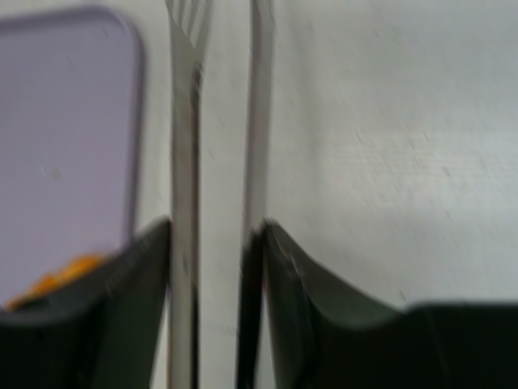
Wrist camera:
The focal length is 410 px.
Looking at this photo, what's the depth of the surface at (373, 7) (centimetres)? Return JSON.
{"value_cm": 19.6}

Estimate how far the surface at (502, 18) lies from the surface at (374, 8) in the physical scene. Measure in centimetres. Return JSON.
{"value_cm": 5.4}

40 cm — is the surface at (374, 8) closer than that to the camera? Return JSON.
{"value": true}

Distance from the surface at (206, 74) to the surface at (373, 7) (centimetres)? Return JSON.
{"value_cm": 9.1}

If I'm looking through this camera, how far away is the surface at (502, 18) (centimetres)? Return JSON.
{"value_cm": 18.0}

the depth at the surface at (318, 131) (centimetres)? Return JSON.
{"value_cm": 20.2}

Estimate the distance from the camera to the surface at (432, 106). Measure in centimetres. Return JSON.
{"value_cm": 18.7}

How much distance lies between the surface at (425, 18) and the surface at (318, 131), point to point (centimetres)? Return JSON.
{"value_cm": 7.0}

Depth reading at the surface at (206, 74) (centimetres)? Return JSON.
{"value_cm": 22.2}

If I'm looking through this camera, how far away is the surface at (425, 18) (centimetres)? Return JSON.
{"value_cm": 18.9}

